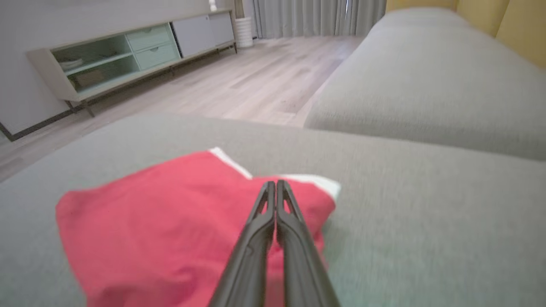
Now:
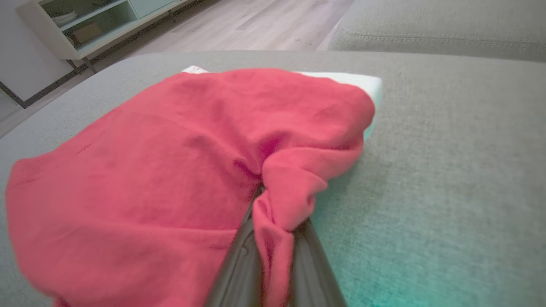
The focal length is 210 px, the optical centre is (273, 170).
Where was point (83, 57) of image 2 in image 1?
[82, 99]
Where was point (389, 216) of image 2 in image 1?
[334, 267]
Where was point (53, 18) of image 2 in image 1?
[60, 63]
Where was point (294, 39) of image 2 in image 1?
[280, 101]
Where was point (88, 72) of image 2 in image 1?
[84, 113]
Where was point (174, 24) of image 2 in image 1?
[173, 77]
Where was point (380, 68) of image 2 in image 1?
[339, 151]
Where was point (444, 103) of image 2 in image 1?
[379, 184]
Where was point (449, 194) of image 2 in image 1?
[373, 252]
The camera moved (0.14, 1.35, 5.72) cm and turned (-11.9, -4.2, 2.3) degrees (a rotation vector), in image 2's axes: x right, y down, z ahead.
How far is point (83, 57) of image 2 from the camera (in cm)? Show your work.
In image 1: (82, 99)
Lens distortion: too large to triangulate
Depth by eye ≈ 137.3 cm
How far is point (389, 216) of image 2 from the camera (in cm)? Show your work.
In image 1: (334, 267)
Lens distortion: small
With the camera's turn undone = (334, 267) rotated by (11.9, 4.2, -2.3) degrees = (349, 217)
Disparity in x = 349 - 389 = -40 px
Pixels from centre = 349 - 273 = 76 px
Depth = (focal length * move right - pixels from centre * move ahead) / disparity = (210 * 0.14 - 76 * 5.72) / (-40) = (29.4 - 434.72) / (-40) = -405.32 / (-40) = 10.1 cm
